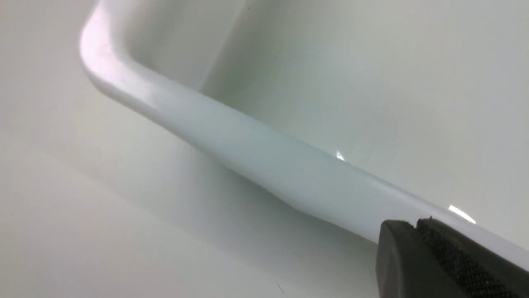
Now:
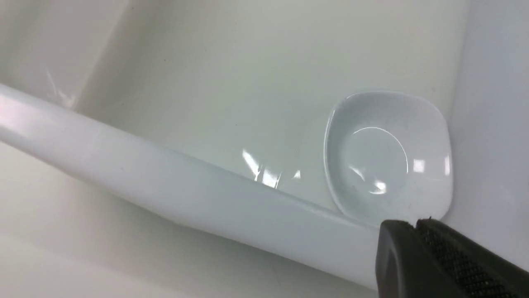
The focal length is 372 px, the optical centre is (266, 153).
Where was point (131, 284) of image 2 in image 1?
[236, 262]
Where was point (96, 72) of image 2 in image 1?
[221, 66]
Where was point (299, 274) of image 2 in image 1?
hidden
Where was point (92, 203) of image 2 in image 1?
[209, 184]
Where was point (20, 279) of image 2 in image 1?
[146, 243]
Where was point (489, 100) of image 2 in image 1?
out of view
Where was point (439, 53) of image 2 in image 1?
out of view
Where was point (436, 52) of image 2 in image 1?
out of view
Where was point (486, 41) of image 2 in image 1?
out of view
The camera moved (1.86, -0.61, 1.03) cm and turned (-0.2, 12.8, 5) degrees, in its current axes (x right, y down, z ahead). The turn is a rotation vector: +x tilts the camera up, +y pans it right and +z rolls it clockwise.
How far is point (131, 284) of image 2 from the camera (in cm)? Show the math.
In image 1: (236, 262)
Lens distortion: small
Without the rotation = (236, 262) rotated by (0.2, -12.8, -5) degrees = (160, 271)
Shift in x = 160 - 131 = 29 px
Pixels from centre = 160 - 266 = -106 px
Depth = (focal length · move right - pixels from centre · move ahead) / shift = (372 · 1.86 - (-106) · 1.03) / 29 = (691.92 - (-109.18)) / 29 = 801.1 / 29 = 27.6 cm
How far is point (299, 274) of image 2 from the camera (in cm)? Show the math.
In image 1: hidden, so can't triangulate
Estimated depth ≈ 32.3 cm
